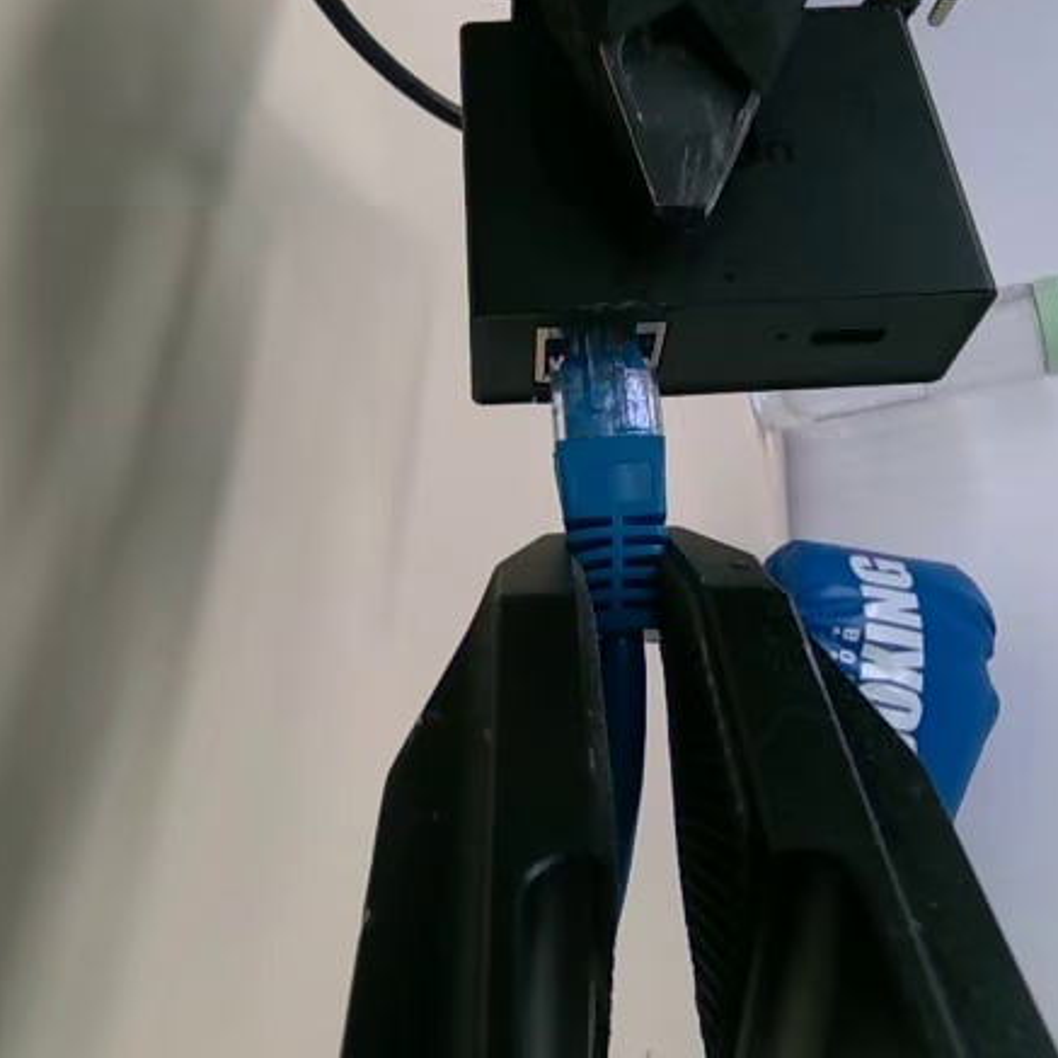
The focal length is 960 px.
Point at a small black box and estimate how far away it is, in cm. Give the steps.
Location: (834, 272)
Opposite edges: (468, 214), (961, 195)
Size in pixels = √((961 - 468)² + (214 - 195)²) = 493 px
Actual size ≈ 5.6 cm
Depth = focal length × actual size / size in pixels = 960 × 5.6 / 493 = 10.9 cm
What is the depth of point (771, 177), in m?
0.105
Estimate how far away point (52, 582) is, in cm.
15.2
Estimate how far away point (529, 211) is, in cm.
10.4
